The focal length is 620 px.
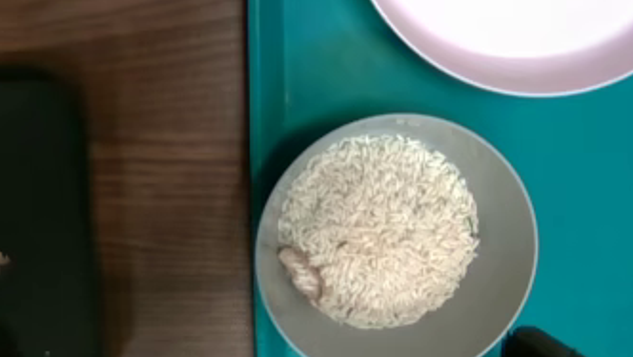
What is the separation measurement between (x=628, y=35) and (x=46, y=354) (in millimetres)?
321

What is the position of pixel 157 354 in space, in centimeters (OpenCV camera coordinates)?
(-8.1, 8.9, 31.6)

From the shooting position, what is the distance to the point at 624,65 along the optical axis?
0.295 metres

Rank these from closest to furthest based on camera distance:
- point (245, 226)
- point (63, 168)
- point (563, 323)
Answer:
point (63, 168) → point (245, 226) → point (563, 323)

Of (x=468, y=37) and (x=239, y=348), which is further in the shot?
(x=239, y=348)

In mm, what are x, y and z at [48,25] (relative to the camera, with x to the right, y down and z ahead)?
(-125, -71, 274)

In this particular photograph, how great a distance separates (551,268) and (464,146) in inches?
3.65

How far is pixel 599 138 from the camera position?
0.318m

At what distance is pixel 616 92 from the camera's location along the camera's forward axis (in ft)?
1.031

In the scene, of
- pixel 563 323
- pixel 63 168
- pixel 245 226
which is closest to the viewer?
pixel 63 168

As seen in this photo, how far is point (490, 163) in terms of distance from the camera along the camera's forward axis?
10.99 inches

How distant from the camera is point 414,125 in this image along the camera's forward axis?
0.287 metres

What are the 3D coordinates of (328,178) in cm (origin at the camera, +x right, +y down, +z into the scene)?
(0.5, 0.0, 29.3)

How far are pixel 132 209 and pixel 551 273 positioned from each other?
21.5cm

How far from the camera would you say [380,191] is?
0.296 metres

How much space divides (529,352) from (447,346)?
0.694ft

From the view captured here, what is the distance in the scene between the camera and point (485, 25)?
0.967 ft

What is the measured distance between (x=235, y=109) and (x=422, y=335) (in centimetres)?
13.9

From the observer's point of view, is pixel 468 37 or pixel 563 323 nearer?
pixel 468 37

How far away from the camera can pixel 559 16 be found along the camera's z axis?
0.979 ft

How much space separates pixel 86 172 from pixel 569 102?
0.237 meters

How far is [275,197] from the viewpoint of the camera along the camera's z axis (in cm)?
28.0
